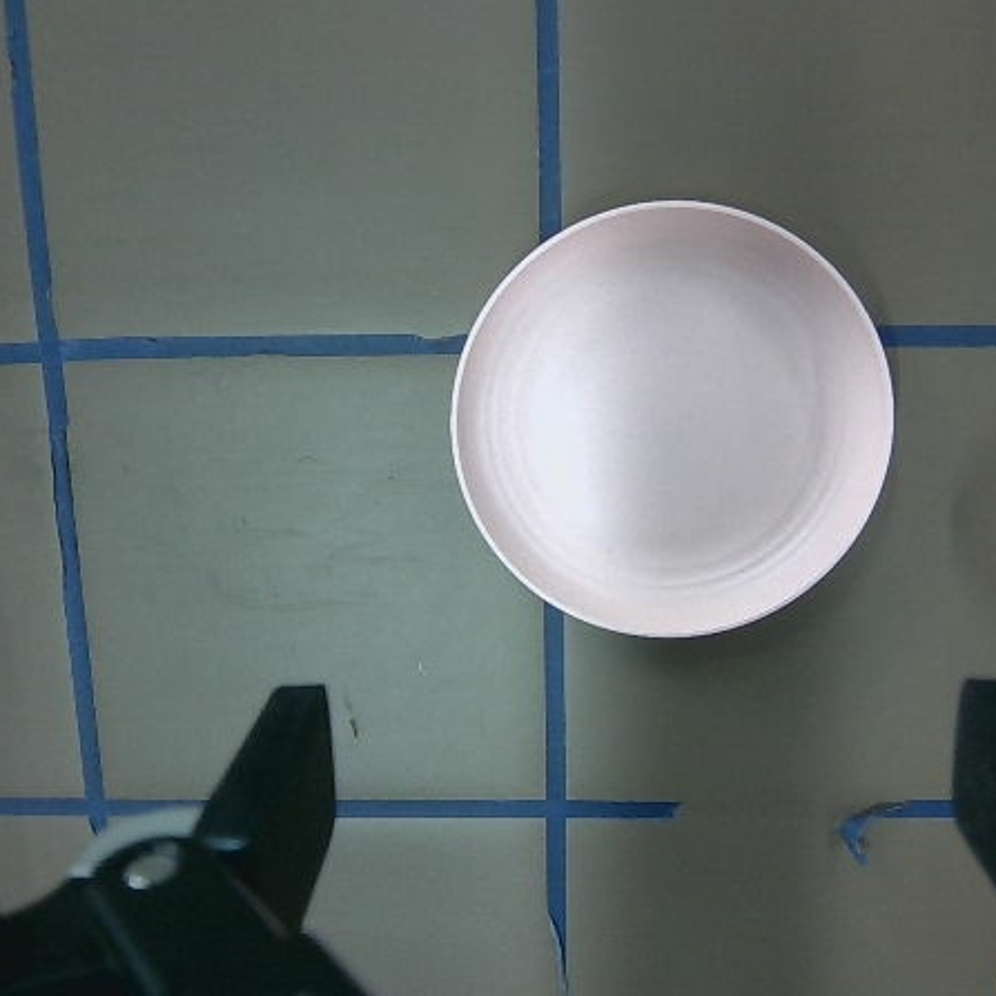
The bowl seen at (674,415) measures 7.8 in across.
